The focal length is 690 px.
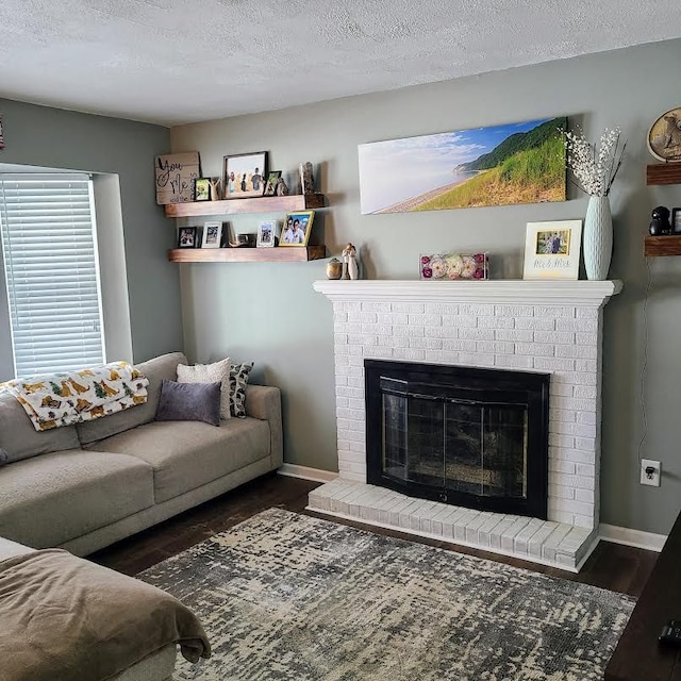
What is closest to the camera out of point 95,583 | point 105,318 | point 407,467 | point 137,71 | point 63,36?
point 95,583

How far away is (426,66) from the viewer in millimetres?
3357

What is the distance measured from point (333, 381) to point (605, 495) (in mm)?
1709

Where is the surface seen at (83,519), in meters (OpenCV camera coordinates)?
(-1.22, 0.85, 3.28)

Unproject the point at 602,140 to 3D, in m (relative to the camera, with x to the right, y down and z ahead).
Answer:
(1.24, -0.95, 3.26)

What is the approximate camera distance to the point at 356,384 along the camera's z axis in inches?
163

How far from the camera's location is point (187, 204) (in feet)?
15.3

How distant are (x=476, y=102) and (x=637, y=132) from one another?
83 cm

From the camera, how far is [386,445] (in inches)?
161

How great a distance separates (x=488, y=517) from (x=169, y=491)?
1.71 metres

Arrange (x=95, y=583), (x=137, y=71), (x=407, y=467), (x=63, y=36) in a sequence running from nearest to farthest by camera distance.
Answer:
(x=95, y=583) < (x=63, y=36) < (x=137, y=71) < (x=407, y=467)

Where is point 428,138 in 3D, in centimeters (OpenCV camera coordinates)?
(48, -109, 373)

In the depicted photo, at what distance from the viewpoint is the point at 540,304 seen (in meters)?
3.45

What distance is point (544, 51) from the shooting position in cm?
316

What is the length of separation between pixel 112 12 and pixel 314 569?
2.49 metres

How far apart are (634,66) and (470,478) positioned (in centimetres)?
219

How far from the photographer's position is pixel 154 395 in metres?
4.35

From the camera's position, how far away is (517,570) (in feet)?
10.5

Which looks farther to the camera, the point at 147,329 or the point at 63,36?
the point at 147,329

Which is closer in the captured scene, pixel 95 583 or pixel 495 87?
pixel 95 583

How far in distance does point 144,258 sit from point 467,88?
7.93 feet

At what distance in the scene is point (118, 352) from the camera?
15.5 feet
